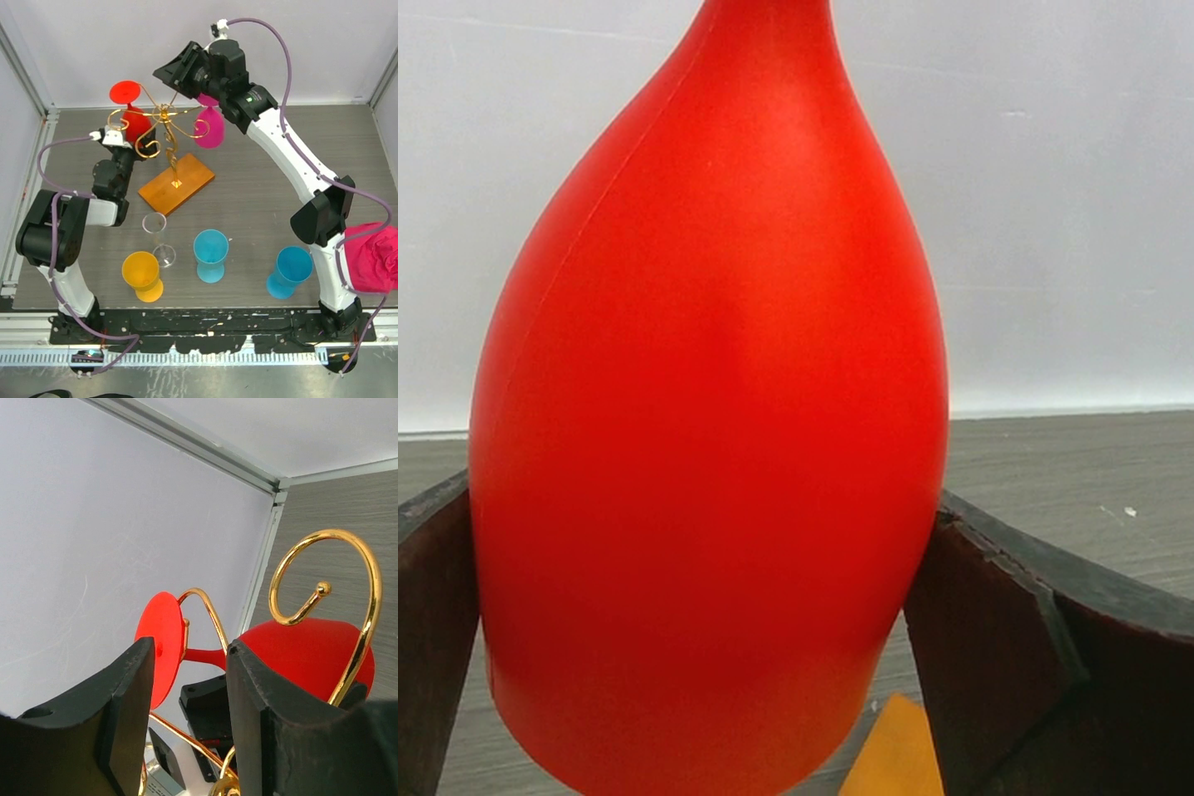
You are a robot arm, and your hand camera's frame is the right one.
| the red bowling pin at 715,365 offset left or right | 0.4 centimeters right. |
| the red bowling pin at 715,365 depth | 8.3 centimeters. |
